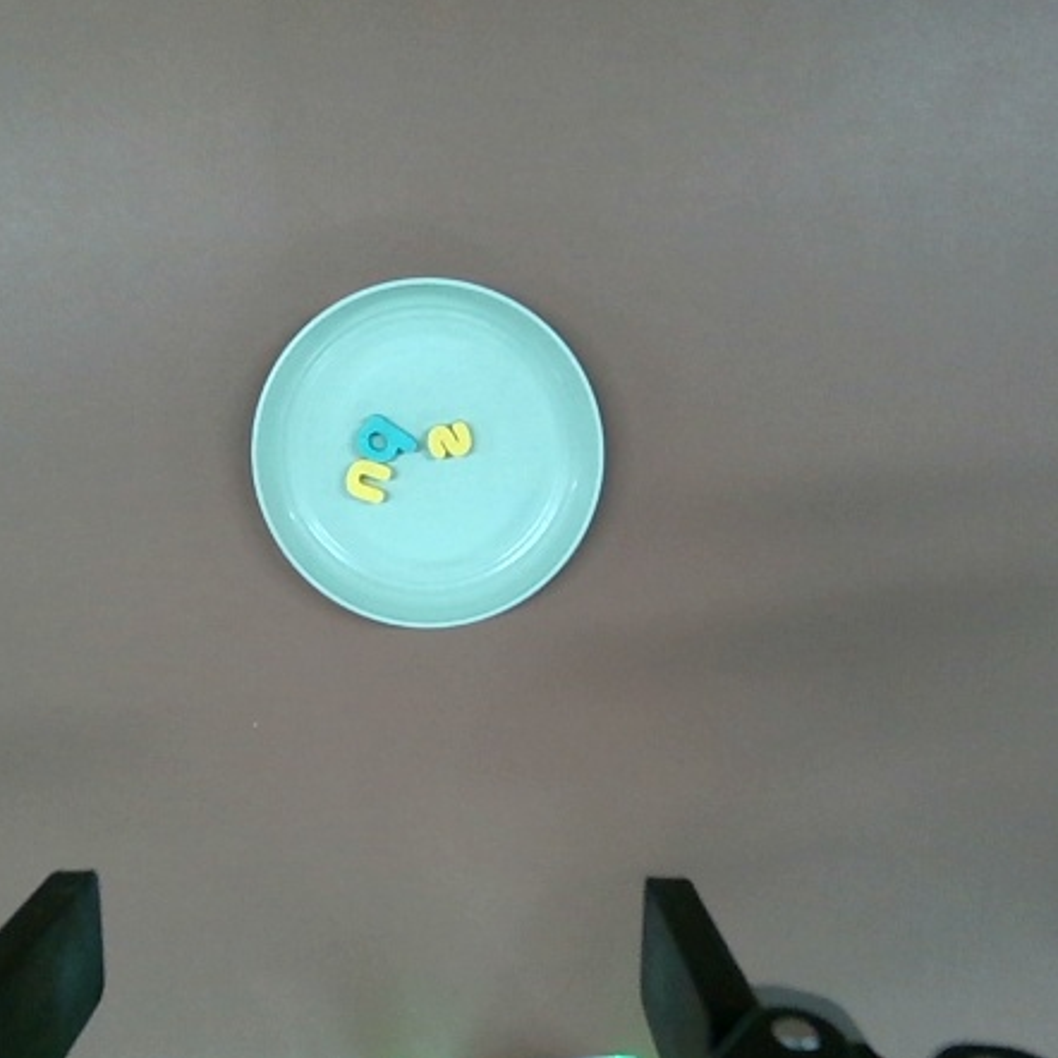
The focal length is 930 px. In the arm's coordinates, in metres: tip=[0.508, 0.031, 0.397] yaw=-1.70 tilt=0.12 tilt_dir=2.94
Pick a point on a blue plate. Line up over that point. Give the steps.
Blue plate: at (475, 532)
Going straight down, the gripper lands at: (422, 503)
Error right in the image ≈ 0.030 m
Error up in the image ≈ -0.017 m
Image right, in the arm's axes = (cos(yaw), sin(yaw)) = (cos(-1.70), sin(-1.70)) = (-0.129, -0.992)
Image up, in the arm's axes = (-sin(yaw), cos(yaw)) = (0.992, -0.129)
Move = error right * image right + error up * image up = 0.030 * (-0.129, -0.992) + (-0.017) * (0.992, -0.129) = (-0.021, -0.028) m
New position = tip + move = (0.508, 0.031) + (-0.021, -0.028) = (0.487, 0.003) m
Distance to move = sqrt((-0.021)^2 + (-0.028)^2) = 0.035 m
Already lined up (within 0.02 m)? 0.035 >= 0.02, so no
